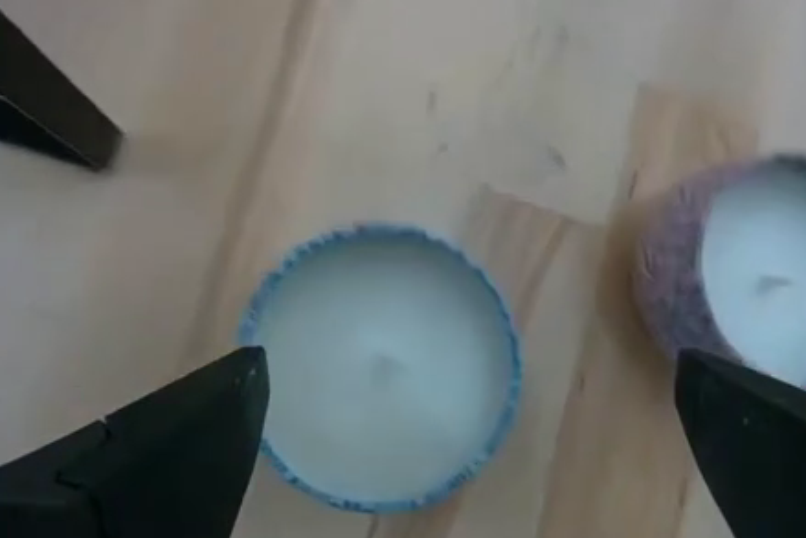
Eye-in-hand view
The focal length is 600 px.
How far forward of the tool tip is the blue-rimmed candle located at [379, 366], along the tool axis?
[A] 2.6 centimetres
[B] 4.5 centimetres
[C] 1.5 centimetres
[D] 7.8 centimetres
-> C
